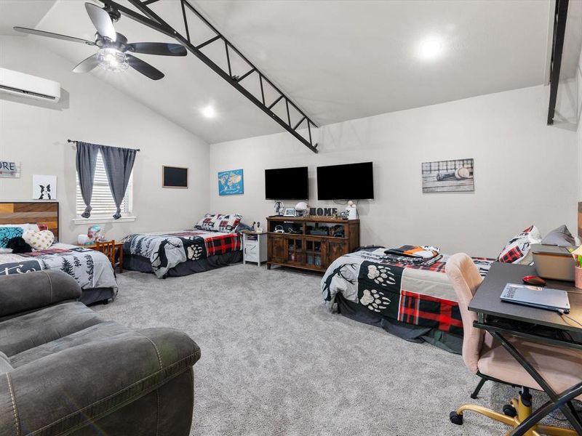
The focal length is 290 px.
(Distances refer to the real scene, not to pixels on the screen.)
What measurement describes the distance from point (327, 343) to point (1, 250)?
408 cm

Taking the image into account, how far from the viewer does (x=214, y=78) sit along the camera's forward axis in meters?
4.45

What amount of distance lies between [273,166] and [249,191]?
79 centimetres

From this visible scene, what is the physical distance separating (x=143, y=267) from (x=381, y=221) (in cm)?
397

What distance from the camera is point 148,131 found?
5.76 metres

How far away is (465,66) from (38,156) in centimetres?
594

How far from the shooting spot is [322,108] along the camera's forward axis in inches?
180

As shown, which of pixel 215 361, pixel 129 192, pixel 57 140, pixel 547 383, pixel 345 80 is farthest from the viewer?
pixel 129 192

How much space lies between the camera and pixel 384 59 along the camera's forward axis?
337cm

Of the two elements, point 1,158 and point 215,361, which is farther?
point 1,158

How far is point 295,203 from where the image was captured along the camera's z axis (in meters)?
5.46

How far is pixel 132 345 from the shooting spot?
3.14 ft

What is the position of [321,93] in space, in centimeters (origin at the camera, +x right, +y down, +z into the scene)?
(43, -179, 422)

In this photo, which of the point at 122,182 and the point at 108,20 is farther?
the point at 122,182

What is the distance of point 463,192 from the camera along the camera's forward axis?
3852 mm

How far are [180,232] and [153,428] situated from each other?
5.18 metres

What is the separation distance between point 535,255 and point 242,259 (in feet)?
16.0

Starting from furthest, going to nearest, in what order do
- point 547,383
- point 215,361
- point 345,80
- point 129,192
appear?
point 129,192 → point 345,80 → point 215,361 → point 547,383

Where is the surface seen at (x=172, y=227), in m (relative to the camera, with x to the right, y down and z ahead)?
(-2.49, 0.21, 6.16)

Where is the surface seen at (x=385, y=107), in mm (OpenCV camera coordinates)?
(1384, -1607, 4297)

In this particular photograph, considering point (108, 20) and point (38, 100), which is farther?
point (38, 100)

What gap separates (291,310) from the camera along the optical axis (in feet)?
10.6

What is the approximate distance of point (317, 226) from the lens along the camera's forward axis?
4.98 m
